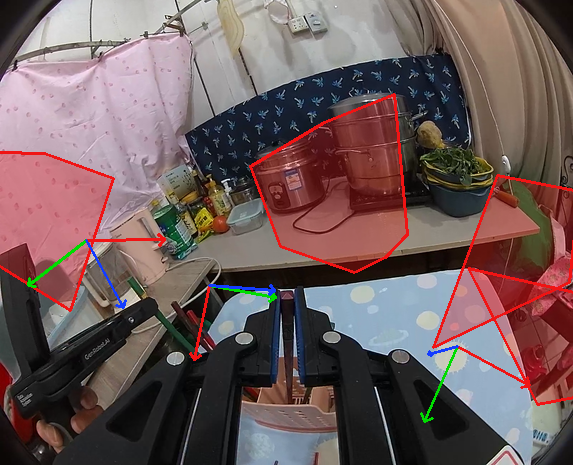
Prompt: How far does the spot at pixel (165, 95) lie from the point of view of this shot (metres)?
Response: 0.848 meters

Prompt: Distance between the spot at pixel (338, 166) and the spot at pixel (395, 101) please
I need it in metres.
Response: 0.541 meters

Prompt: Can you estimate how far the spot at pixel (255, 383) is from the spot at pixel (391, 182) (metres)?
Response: 0.697 meters

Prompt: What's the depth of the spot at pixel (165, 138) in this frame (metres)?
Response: 0.936 meters

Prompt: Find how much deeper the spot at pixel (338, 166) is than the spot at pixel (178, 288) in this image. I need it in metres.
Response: 0.433 meters

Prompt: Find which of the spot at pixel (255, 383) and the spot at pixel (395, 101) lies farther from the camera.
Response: The spot at pixel (395, 101)

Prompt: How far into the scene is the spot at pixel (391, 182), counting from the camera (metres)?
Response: 0.628 meters

